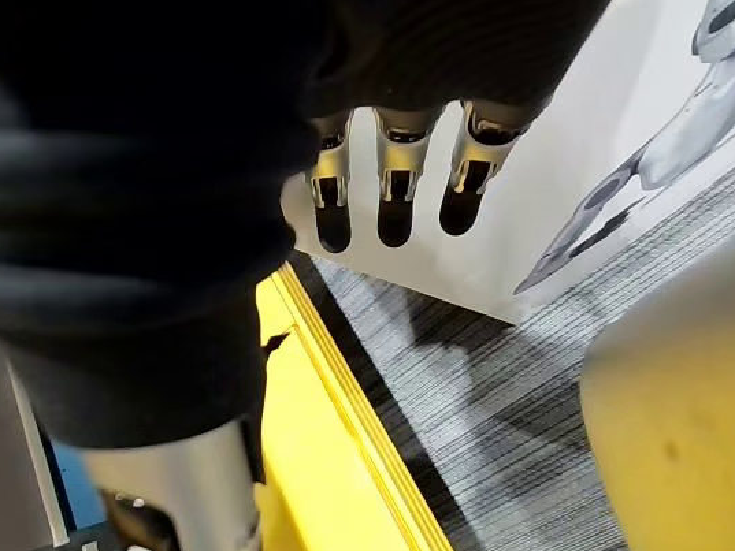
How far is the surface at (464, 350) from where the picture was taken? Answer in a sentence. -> I'd estimate 573 mm.
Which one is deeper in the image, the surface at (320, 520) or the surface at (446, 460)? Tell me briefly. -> Probably the surface at (446, 460).
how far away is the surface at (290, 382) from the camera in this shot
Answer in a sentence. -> The camera is 477 mm from the surface at (290, 382).
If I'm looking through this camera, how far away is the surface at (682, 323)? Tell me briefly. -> Approximately 100 mm.
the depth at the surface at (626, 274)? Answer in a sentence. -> The depth is 493 mm.
